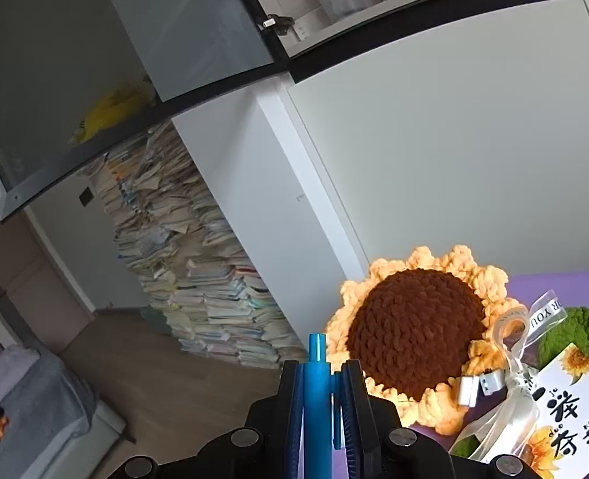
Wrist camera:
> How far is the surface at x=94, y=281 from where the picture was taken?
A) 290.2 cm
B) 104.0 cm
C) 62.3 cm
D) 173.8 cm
A
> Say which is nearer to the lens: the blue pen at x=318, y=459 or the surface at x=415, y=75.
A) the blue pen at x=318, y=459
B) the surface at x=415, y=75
A
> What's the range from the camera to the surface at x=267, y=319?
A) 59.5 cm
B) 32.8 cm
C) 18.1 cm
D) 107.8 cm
D
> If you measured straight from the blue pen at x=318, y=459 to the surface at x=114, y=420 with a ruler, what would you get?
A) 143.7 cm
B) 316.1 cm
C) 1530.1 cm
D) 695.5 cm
A
